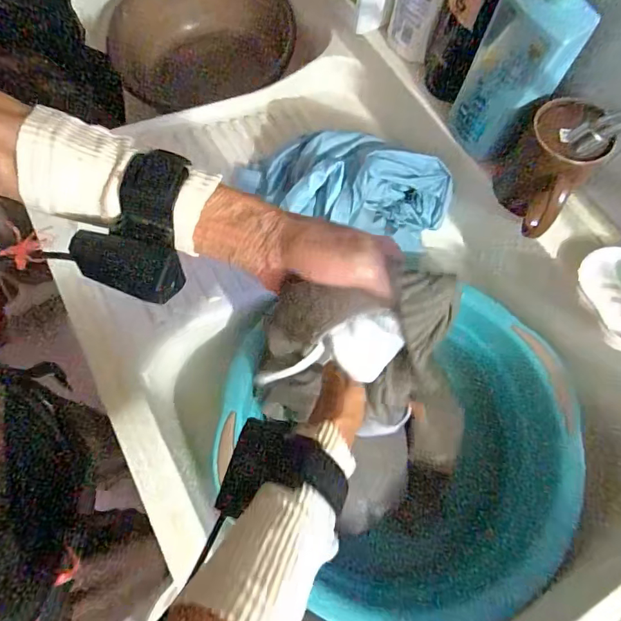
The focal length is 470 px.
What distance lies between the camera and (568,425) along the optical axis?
0.54 metres

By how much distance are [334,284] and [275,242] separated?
0.145 ft

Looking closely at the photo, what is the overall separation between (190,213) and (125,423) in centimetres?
24.9

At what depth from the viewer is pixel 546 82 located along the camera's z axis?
470 mm

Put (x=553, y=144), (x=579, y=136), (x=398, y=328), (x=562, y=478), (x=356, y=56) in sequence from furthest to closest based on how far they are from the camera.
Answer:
1. (x=356, y=56)
2. (x=562, y=478)
3. (x=553, y=144)
4. (x=579, y=136)
5. (x=398, y=328)

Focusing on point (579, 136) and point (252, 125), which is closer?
point (579, 136)

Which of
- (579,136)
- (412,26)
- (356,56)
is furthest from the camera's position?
(356,56)

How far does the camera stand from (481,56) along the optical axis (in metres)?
0.51

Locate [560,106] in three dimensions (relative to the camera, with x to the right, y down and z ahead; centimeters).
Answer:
(25.1, -20.8, 47.1)

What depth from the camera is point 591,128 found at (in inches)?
13.49

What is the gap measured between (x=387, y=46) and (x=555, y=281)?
0.39m

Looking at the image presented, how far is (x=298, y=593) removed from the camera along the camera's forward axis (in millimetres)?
274

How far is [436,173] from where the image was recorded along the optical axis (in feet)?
1.97

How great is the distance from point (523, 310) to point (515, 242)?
88 mm

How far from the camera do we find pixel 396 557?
0.53 m

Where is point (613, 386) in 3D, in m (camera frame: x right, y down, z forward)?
(0.335, 0.081, 0.542)

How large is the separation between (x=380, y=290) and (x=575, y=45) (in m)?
0.36

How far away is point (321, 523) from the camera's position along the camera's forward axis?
29.2 centimetres

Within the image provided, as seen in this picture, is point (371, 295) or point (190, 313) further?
point (190, 313)

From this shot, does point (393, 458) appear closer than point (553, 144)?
No

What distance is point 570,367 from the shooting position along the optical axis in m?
0.57

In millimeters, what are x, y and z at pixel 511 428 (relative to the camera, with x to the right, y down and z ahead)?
(234, 136, 571)

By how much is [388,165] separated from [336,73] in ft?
0.72
